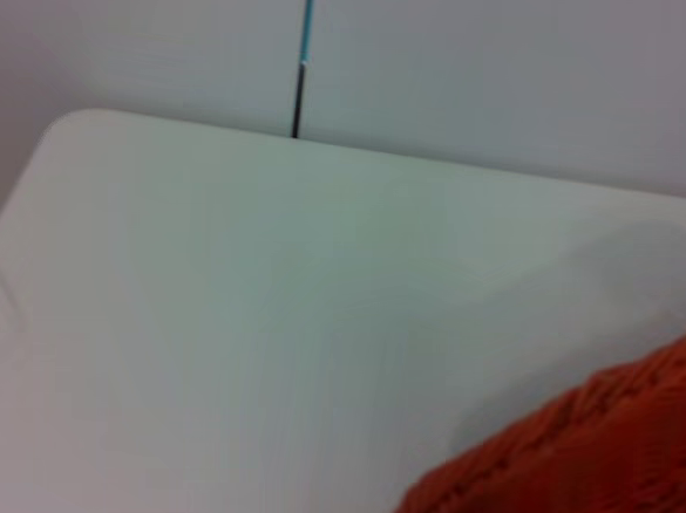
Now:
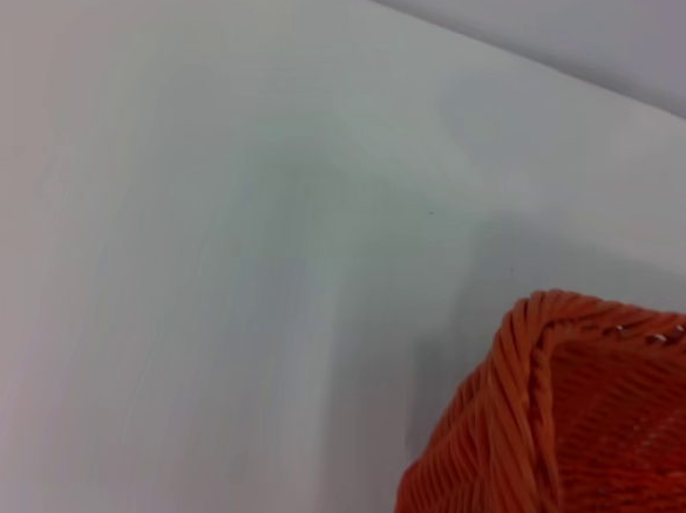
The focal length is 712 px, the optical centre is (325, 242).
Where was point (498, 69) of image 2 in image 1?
[593, 195]
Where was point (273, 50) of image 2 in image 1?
[373, 216]
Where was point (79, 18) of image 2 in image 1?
[204, 220]
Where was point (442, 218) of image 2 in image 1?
[564, 346]
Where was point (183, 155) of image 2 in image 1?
[304, 322]
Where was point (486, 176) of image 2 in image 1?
[601, 298]
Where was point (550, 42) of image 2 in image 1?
[640, 161]
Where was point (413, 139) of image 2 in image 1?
[519, 274]
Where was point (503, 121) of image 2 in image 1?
[609, 242]
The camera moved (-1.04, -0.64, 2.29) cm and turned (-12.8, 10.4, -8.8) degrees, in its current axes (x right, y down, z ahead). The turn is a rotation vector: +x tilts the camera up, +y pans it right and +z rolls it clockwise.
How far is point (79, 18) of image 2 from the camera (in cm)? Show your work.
Same point in image 1: (204, 220)
Lens distortion: small
Corrected for the turn = (204, 220) rotated by (12.8, -10.4, 8.8) degrees = (76, 21)
Shift in x = 76 − 79 = -3 px, too small to triangulate
Depth ≈ 36.4 cm
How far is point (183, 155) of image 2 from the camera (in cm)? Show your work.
Same point in image 1: (304, 322)
Lens distortion: small
Corrected for the turn = (304, 322) rotated by (12.8, -10.4, 8.8) degrees = (172, 148)
Shift in x = 172 − 183 = -11 px
Pixels from centre = 172 − 325 = -153 px
Depth = (focal length × move right − pixels from centre × move ahead) ÷ shift = (712 × (-1.04) − (-153) × 2.29) ÷ (-11) = (-740.48 − (-350.37)) ÷ (-11) = -390.11 ÷ (-11) = 35.5 cm
